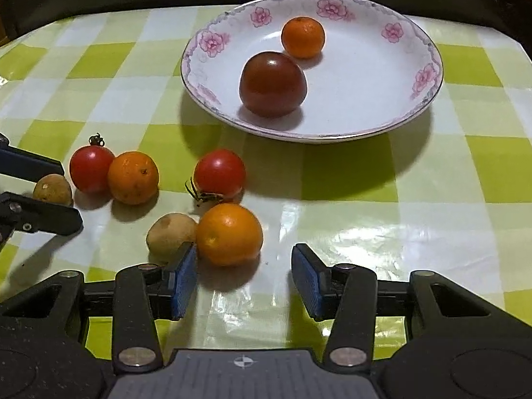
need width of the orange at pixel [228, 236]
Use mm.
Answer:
I'd put it at 31 mm.
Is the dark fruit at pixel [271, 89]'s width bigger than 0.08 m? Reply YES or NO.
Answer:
NO
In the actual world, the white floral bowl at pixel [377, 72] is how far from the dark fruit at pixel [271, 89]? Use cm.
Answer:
Estimated: 9.5 cm.
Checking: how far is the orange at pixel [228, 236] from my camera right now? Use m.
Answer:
The camera is 0.157 m from the orange at pixel [228, 236].
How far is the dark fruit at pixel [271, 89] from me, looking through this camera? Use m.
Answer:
Around 0.210 m.
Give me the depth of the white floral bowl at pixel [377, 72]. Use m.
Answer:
That's 0.251 m.
